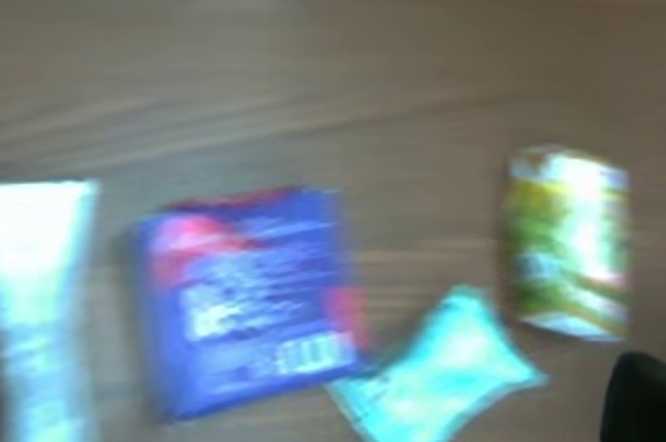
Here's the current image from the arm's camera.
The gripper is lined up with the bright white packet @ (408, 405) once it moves 11.0 cm to the right and 26.7 cm down.
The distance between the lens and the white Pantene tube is 40.1 cm.
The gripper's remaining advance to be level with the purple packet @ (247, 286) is 25.3 cm.
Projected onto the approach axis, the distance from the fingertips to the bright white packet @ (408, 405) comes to 24.8 cm.
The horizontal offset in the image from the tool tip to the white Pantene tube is 13.2 cm to the left.
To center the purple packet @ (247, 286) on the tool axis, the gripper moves 0.5 cm to the right and 17.5 cm down.
